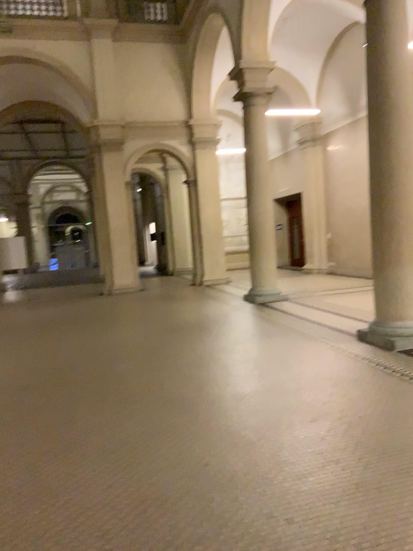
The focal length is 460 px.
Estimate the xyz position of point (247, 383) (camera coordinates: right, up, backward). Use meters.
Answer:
(0.39, -1.07, -4.32)

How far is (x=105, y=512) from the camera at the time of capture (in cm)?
240

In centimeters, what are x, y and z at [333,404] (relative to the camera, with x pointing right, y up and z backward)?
(102, -108, -366)

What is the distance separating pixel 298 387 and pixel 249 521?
1.95 meters

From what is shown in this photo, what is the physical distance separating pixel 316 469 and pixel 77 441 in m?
1.68

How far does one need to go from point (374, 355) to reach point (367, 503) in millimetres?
2718

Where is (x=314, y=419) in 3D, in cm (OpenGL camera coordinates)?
(80, -111, -340)

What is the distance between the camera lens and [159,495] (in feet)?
8.32

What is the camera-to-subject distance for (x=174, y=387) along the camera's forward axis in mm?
4328

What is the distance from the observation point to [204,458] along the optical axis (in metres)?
2.92

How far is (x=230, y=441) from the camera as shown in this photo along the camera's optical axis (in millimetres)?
3139

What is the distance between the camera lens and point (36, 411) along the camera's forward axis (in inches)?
154

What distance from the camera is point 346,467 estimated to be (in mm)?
2699

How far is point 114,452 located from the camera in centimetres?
308

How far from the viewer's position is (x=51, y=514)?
2414 millimetres
